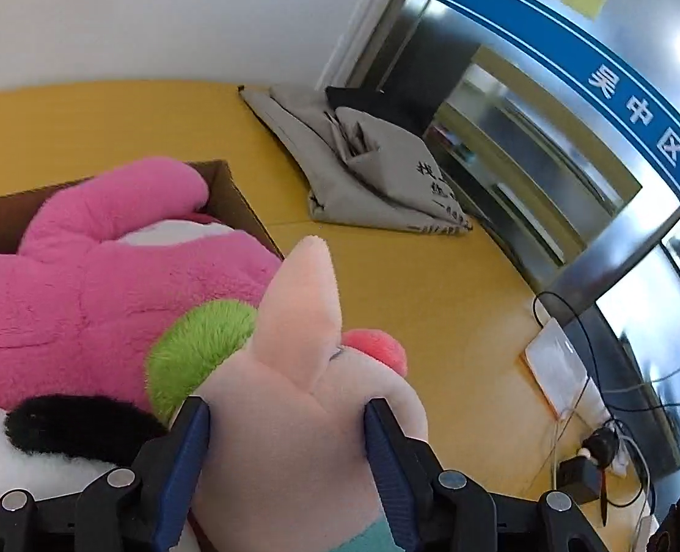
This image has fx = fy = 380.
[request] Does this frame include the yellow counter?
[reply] yes
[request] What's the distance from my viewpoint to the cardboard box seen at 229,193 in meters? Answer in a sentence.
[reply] I'd say 0.264 meters.
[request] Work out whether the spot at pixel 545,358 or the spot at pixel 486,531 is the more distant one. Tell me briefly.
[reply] the spot at pixel 545,358
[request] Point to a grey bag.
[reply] 369,174
